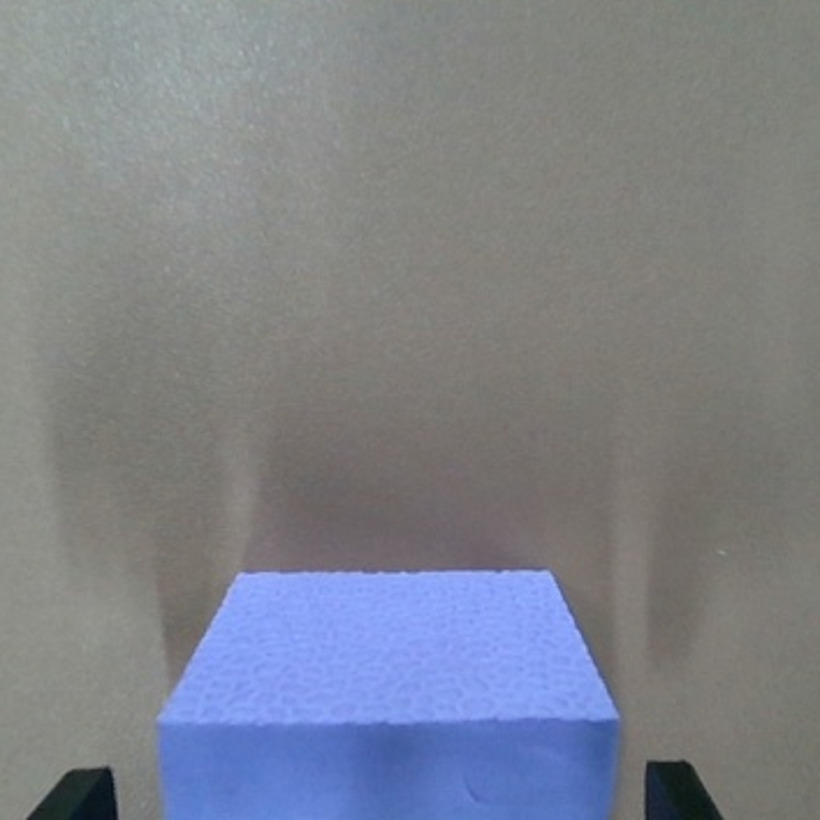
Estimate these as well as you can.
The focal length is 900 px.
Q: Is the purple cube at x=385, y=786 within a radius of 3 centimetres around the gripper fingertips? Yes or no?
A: No
